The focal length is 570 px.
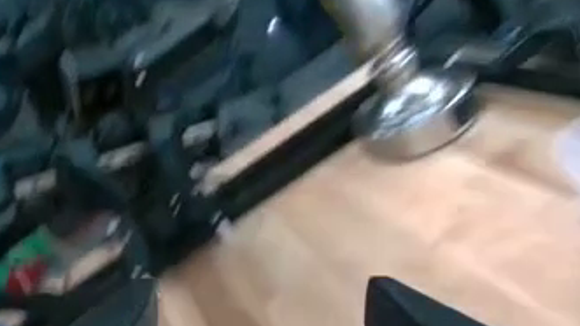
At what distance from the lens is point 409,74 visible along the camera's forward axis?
1.947ft

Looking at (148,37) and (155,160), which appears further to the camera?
(148,37)

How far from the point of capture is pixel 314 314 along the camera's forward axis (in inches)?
17.74

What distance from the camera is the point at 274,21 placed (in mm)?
3886

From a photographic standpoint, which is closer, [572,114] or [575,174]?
[575,174]

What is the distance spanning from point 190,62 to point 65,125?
70.7cm

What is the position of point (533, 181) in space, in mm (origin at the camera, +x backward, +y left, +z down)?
(-464, -186, 15)

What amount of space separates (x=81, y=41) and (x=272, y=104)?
3194 mm

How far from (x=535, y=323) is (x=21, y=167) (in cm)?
36.9

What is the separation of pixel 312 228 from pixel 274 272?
6.1 cm

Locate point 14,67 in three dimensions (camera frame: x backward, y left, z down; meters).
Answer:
(-0.462, 0.235, -0.082)

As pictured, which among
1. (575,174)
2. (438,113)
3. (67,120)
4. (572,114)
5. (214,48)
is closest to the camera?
(575,174)

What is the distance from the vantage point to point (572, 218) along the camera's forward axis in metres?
0.41

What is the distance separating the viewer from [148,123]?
1.531ft

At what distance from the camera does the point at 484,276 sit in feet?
1.32

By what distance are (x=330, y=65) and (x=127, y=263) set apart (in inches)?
126.40

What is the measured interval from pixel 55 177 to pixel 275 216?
0.854 ft

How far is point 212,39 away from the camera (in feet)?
3.81

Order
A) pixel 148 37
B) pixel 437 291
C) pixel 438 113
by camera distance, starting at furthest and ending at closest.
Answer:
pixel 148 37 → pixel 438 113 → pixel 437 291

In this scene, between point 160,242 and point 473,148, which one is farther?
point 160,242

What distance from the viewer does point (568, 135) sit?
0.35 meters

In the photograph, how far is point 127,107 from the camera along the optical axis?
1.535 feet

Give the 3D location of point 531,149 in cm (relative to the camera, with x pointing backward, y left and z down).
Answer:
(-50.0, -19.8, -1.0)
